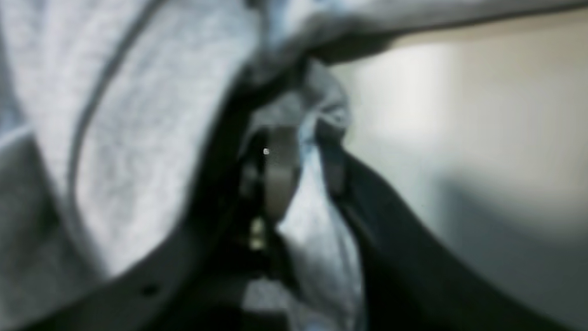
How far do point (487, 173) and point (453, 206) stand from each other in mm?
14

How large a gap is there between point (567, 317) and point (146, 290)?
117 millimetres

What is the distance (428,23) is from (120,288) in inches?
4.15

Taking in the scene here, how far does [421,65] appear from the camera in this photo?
0.106m

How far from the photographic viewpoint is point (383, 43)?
0.352ft

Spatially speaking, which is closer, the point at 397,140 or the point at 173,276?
the point at 173,276

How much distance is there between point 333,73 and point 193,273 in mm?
69

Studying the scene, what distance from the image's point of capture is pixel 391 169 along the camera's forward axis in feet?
0.355

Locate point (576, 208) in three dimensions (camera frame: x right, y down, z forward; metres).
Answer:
(0.082, 0.013, 0.099)

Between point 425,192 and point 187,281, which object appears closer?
point 187,281

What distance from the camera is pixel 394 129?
0.352 ft

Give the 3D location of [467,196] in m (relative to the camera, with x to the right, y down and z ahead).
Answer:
(0.053, 0.009, 0.104)

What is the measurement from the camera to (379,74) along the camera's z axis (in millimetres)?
108

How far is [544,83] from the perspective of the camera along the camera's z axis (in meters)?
0.099

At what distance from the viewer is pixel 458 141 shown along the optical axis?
0.104m

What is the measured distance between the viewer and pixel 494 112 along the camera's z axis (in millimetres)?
102

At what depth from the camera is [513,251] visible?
103 mm

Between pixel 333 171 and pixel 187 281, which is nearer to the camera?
pixel 187 281

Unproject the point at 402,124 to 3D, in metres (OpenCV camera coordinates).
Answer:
(0.033, -0.013, 0.107)

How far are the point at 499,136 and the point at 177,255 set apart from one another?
0.309ft

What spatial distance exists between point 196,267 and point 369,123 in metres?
0.069
